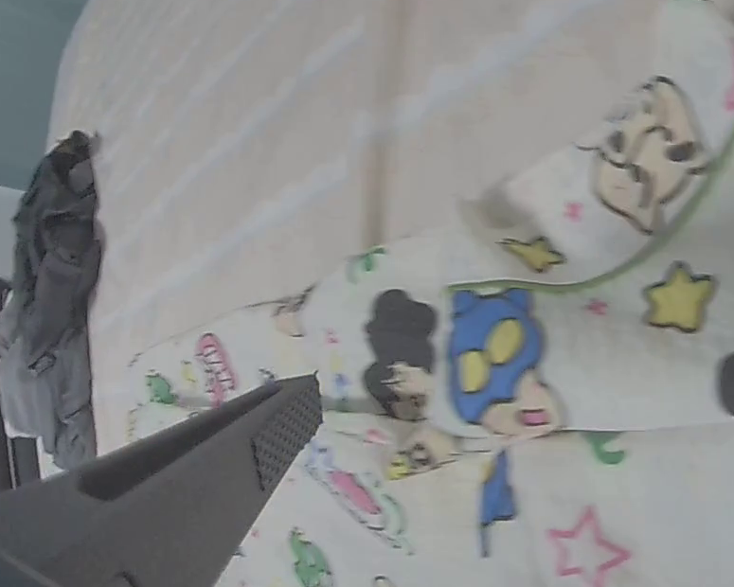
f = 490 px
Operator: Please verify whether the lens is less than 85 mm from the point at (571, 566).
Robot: no
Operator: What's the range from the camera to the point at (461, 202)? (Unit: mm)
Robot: 199 mm
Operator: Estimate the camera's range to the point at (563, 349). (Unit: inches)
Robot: 5.2 in
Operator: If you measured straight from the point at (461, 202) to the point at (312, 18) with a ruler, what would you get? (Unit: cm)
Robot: 19.2 cm
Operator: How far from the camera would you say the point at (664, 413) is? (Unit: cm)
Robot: 11.7 cm
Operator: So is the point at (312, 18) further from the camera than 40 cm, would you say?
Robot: no
